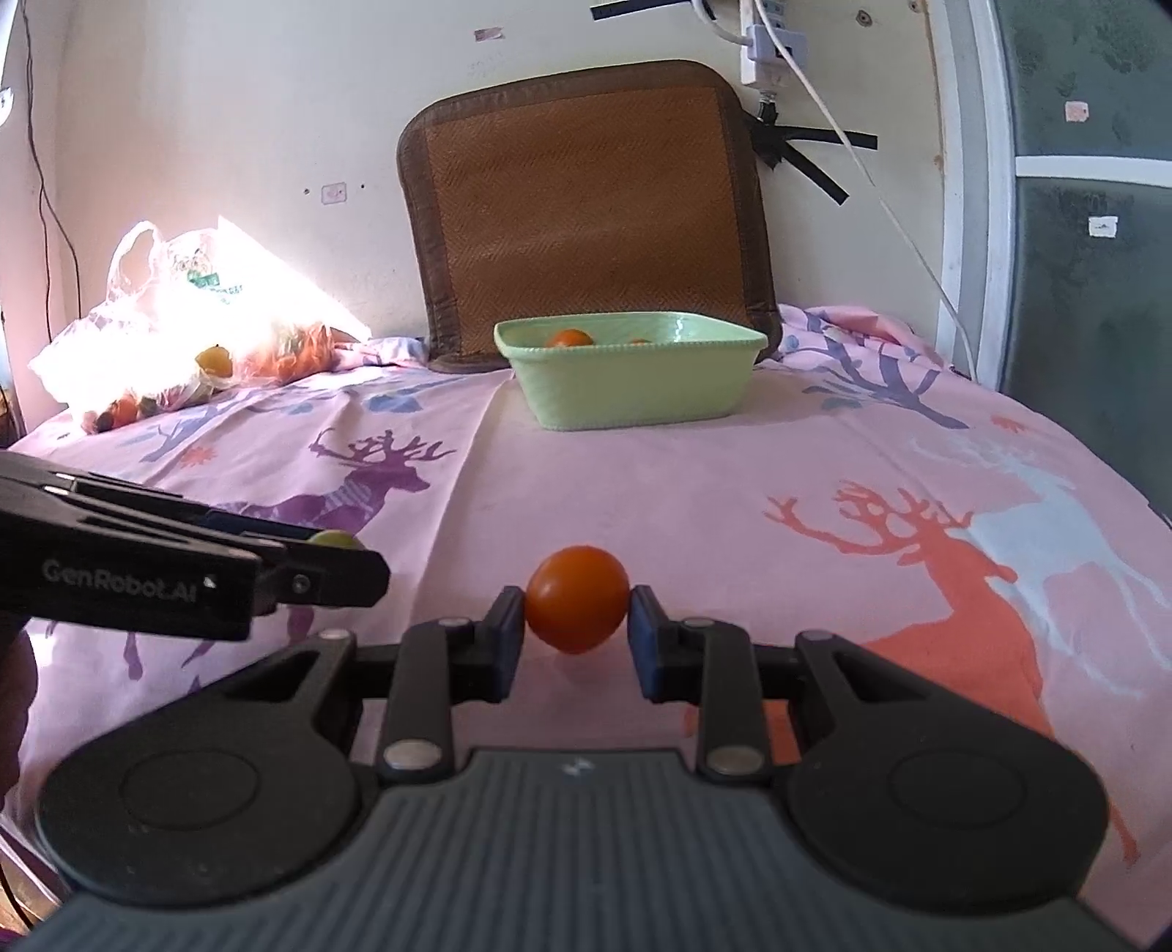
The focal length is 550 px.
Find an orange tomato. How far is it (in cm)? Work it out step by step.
Pixel: (576, 596)
Edge pixels: (550, 644), (604, 551)
Size in the image = √((604 - 550)² + (644 - 551)²) = 108 px
True size ≈ 2.8 cm
Depth = focal length · true size / size in the image = 550 · 2.8 / 108 = 14.3 cm
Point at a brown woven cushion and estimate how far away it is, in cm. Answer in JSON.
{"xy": [592, 190], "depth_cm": 52.0}
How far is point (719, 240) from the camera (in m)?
0.53
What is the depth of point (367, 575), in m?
0.14
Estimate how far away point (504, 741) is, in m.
0.13
